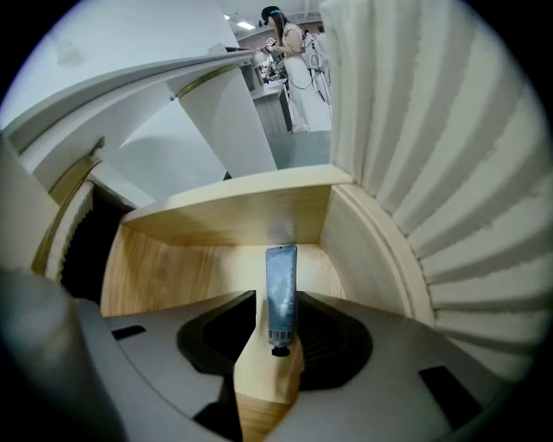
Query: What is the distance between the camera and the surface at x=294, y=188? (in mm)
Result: 66 mm
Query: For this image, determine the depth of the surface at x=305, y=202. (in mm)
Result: 76 mm
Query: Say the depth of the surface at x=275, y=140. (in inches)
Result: 47.1 in
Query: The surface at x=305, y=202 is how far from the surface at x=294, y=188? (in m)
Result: 0.014 m
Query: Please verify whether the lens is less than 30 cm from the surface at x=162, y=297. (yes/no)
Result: Yes
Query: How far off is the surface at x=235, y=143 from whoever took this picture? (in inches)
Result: 19.7 in
